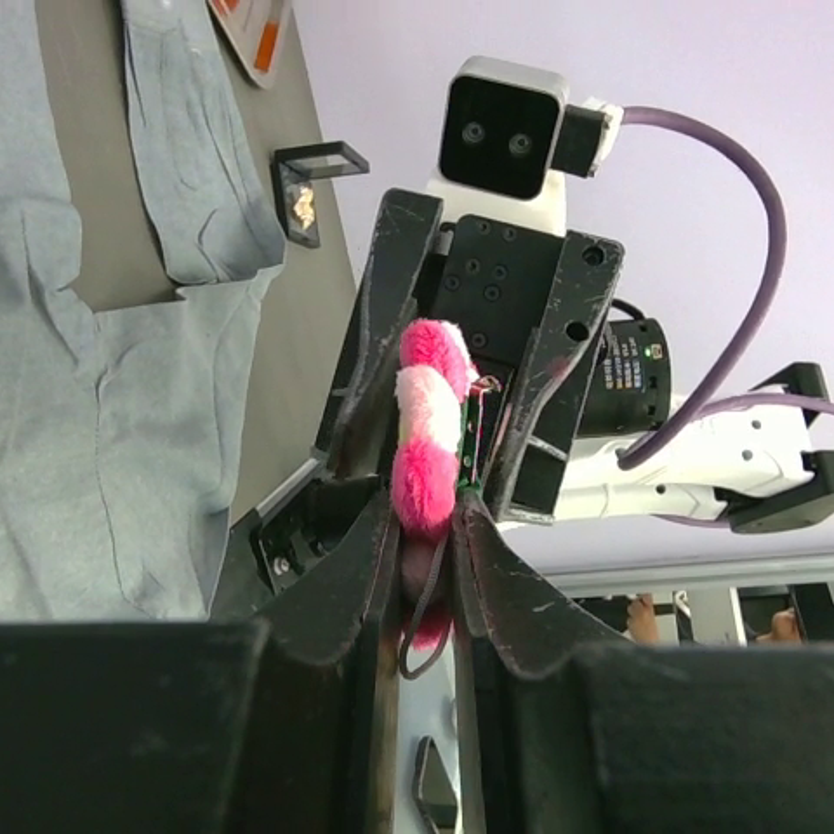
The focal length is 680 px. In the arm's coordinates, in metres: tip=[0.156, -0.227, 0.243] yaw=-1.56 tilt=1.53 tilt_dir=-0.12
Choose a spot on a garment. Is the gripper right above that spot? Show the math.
Garment: pixel (49, 443)
Going straight down, the gripper lands: left of the picture
Error right in the picture: about 0.083 m
Error up in the picture: about 0.103 m
Picture right, in the arm's axes = (cos(yaw), sin(yaw)) = (cos(-1.56), sin(-1.56)) = (0.011, -1.000)
Picture up, in the arm's axes = (-sin(yaw), cos(yaw)) = (1.000, 0.011)
Move = error right * picture right + error up * picture up = 0.083 * (0.011, -1.000) + 0.103 * (1.000, 0.011) = (0.104, -0.082) m
New position = tip + move = (0.156, -0.227) + (0.104, -0.082) = (0.260, -0.309) m
Length of the move = sqrt(0.104^2 + (-0.082)^2) = 0.132 m
Lined up (within 0.02 m)? 0.132 >= 0.02, so no
